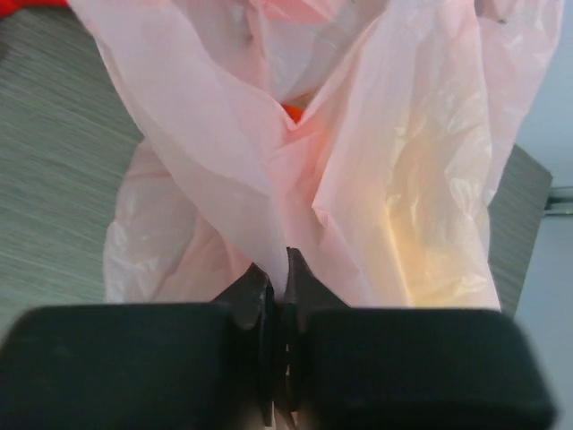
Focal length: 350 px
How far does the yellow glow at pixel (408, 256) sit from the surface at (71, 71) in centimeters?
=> 25.9
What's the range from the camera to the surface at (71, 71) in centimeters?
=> 22.8
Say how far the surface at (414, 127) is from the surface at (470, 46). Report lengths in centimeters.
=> 5.8
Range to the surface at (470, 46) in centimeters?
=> 21.9
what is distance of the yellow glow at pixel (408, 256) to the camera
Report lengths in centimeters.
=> 24.4
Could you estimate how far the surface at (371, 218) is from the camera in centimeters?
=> 23.6
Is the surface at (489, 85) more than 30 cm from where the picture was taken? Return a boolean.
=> false
